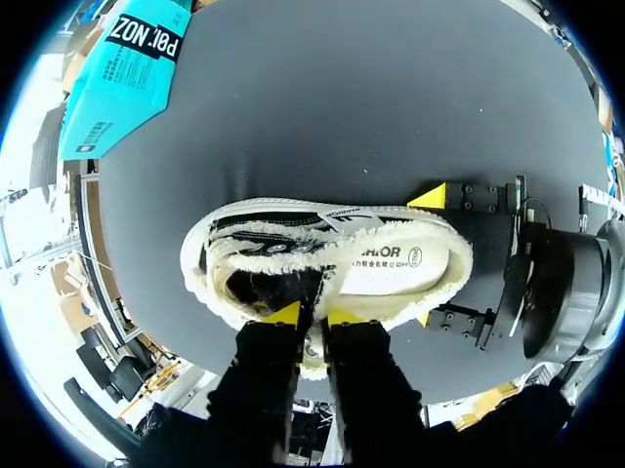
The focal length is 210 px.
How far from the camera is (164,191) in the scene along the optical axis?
0.229 metres

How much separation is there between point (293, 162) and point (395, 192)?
0.095 m

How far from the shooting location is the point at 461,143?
0.140 meters

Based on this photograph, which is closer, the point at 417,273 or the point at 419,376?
the point at 417,273

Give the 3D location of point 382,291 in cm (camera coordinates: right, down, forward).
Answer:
(5.5, 5.1, 15.8)

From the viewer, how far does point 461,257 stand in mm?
123

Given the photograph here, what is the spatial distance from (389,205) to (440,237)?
2.37 inches

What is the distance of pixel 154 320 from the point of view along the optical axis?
31.7 centimetres

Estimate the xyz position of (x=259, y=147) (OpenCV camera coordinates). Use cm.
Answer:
(-5.4, -8.0, 18.5)

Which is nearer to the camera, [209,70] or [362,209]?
[362,209]

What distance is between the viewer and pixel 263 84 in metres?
0.170

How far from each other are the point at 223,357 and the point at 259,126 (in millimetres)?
346

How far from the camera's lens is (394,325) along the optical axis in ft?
0.428

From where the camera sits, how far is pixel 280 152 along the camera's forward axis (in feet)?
0.596

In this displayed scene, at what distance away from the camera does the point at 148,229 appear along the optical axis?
254 millimetres

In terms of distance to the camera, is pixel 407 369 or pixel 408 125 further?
pixel 407 369

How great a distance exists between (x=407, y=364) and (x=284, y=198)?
24.3 centimetres

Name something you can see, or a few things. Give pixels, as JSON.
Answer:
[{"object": "soft fleecy tongue", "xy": [315, 284]}]
